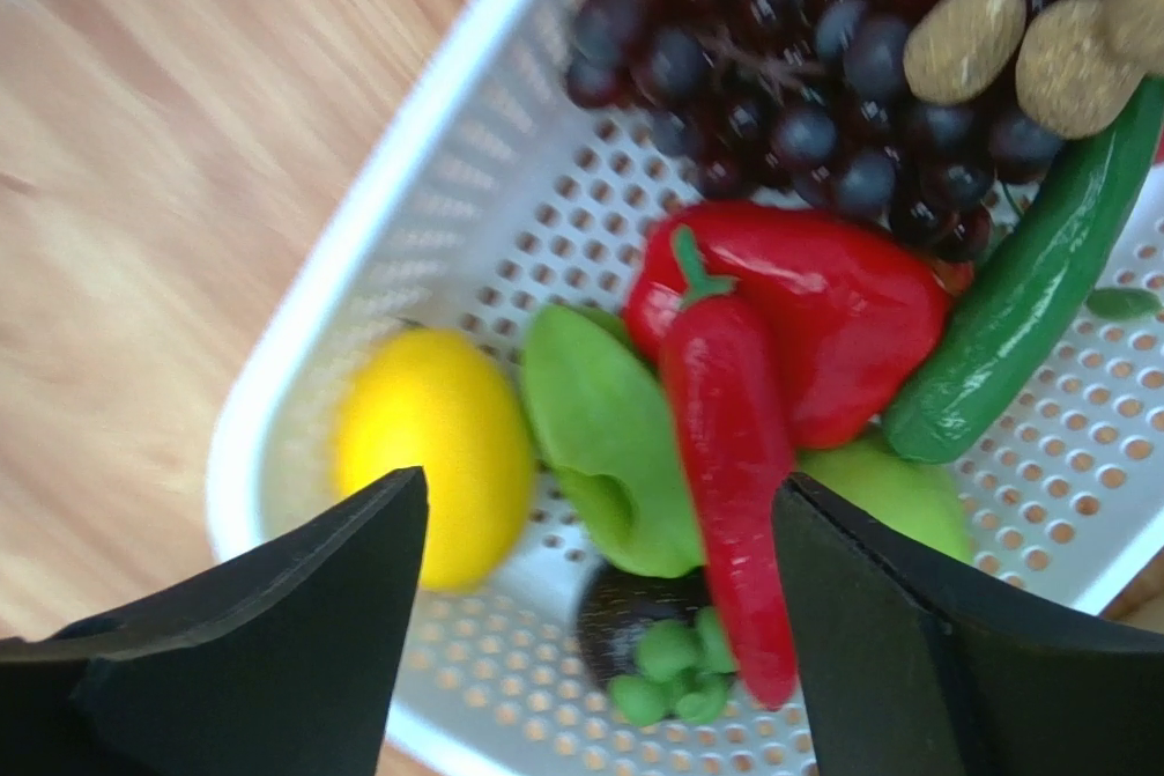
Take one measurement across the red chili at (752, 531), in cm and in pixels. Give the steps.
True size ≈ 14.4 cm
Edge pixels: (688, 229), (788, 698)
Apparent size = √((788 - 688)² + (698 - 229)²) = 480 px
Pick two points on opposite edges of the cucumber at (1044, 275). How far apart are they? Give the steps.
True size ≈ 2.6 cm
Edge pixels: (999, 246), (1083, 301)
Apparent size = √((1083 - 999)² + (301 - 246)²) = 100 px
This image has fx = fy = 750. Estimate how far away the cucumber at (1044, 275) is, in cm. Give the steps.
Depth = focal length · true size / apparent size = 750 · 2.6 / 100 = 19.5 cm
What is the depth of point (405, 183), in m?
0.181
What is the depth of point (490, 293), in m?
0.272
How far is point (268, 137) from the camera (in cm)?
25.7
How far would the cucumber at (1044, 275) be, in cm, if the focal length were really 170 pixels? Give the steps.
Depth = focal length · true size / apparent size = 170 · 2.6 / 100 = 4.4 cm
